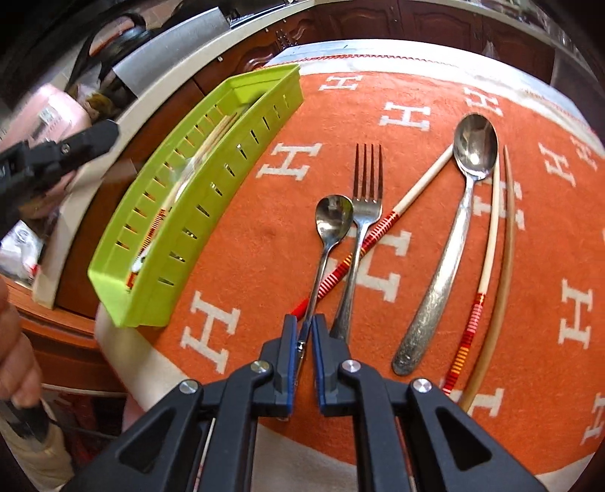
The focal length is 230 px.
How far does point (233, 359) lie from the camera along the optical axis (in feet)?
0.442

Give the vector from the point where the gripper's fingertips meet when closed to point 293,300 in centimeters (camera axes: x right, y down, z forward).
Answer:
(-0.7, -1.3, 0.9)

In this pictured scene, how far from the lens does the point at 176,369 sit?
0.144 metres

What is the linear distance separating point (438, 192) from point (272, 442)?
0.194 metres

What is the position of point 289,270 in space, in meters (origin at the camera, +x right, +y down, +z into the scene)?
(-0.009, 0.006, 0.147)

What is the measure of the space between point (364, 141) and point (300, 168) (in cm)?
5.9

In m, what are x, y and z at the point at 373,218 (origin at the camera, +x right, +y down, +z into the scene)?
(0.044, -0.027, 0.140)

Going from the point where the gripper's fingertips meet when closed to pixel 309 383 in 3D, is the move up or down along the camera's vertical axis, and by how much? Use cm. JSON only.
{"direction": "down", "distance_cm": 3.2}

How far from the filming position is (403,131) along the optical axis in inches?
6.40

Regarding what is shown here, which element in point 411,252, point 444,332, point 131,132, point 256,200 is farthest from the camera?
point 131,132

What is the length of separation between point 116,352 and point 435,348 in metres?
0.283

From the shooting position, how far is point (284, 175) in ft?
0.587

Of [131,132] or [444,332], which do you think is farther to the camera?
[131,132]

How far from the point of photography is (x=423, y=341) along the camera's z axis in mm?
105

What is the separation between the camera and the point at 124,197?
182mm

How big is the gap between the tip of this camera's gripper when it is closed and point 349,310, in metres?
0.026

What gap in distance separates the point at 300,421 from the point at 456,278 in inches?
4.76

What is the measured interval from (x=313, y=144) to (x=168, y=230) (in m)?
0.137

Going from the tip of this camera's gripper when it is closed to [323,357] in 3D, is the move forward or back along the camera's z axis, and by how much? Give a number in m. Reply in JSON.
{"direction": "back", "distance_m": 0.043}

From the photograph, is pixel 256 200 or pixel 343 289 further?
pixel 256 200

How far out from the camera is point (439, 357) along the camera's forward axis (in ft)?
0.328

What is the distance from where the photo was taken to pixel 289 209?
165mm

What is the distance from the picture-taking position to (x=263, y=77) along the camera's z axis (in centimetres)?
21.3

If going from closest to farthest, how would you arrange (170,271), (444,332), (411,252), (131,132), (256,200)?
(444,332) < (411,252) < (170,271) < (256,200) < (131,132)

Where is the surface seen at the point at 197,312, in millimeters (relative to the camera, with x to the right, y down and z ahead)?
(-78, 38, 156)

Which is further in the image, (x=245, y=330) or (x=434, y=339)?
(x=245, y=330)

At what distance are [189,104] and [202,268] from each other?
0.382 metres
